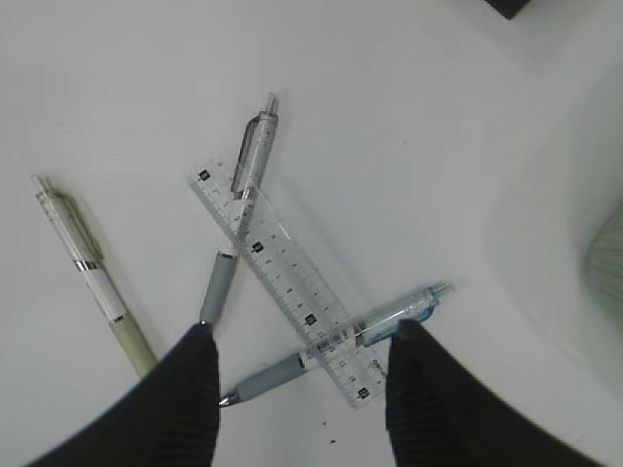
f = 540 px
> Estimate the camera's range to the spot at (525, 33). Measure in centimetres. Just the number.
30.4
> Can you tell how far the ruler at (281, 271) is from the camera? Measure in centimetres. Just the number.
30.6
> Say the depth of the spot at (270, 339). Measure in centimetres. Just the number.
31.4
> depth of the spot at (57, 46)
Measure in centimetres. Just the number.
31.1
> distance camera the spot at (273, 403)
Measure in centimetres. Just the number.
31.5
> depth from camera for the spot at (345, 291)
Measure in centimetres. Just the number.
31.2
